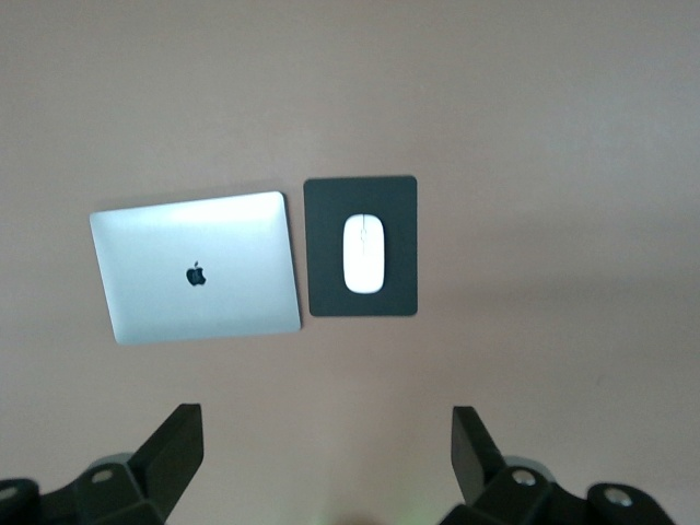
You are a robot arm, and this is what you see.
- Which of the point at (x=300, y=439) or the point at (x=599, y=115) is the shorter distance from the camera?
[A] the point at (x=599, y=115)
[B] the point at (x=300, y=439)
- [A] the point at (x=599, y=115)
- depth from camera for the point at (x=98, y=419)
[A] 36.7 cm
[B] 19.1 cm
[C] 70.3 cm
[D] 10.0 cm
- [C] 70.3 cm
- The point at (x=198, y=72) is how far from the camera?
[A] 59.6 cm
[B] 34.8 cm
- [A] 59.6 cm
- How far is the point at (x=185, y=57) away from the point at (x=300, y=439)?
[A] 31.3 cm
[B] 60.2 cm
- [B] 60.2 cm
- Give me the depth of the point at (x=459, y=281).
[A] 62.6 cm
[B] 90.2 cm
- [A] 62.6 cm
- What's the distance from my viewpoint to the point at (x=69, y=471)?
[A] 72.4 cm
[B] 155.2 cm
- [A] 72.4 cm
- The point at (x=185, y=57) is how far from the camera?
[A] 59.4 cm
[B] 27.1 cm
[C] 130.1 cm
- [A] 59.4 cm
